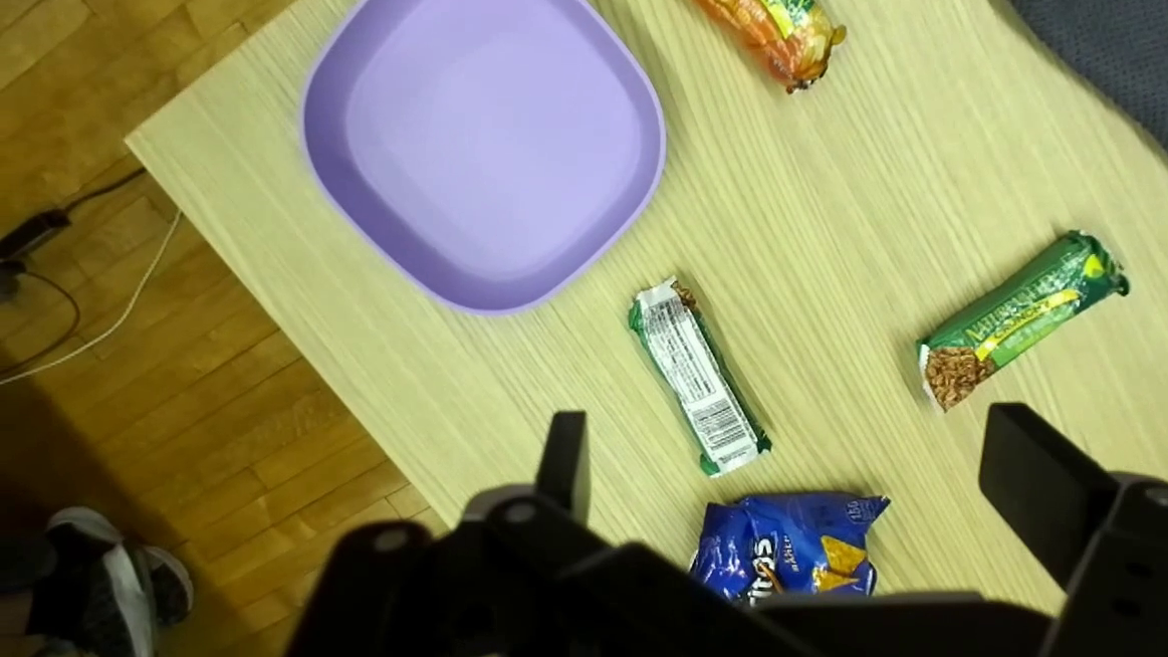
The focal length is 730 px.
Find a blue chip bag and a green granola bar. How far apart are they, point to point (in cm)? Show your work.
Blue chip bag: pixel (791, 541), depth ≈ 48.4 cm
Green granola bar: pixel (1019, 322), depth ≈ 44.2 cm
Gap across the image ≈ 19.3 cm
Depth gap = 48.4 - 44.2 = 4.2 cm
Distance = √(gap across the image² + depth gap²) = √(19.3² + 4.2²) = 19.8 cm
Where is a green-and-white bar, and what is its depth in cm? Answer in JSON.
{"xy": [697, 376], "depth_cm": 45.8}
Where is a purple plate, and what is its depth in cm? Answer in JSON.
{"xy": [491, 140], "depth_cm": 43.7}
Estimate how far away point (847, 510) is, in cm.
48.7
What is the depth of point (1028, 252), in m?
0.454
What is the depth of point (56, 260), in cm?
121.7
